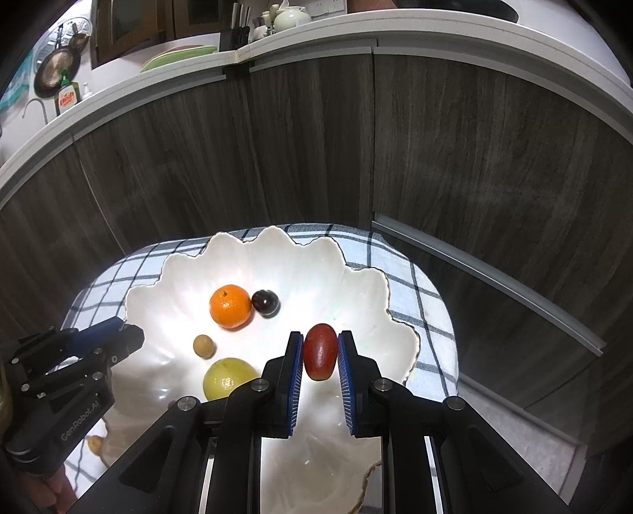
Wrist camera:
Operator: If this photo were mirrored horizontally, would the small brown fruit near (204, 346) appear to the right or left of the red oval fruit near (319, 356)?
Robot: Right.
Operator: Considering only the red oval fruit near (319, 356) and the dark cherry near (266, 303), is the dark cherry near (266, 303) in the foreground or the background?
Robot: The background.
Operator: Which way must the camera pan, left or right, for the small brown fruit near (204, 346) to arrive at the middle of the frame?
Robot: Left.
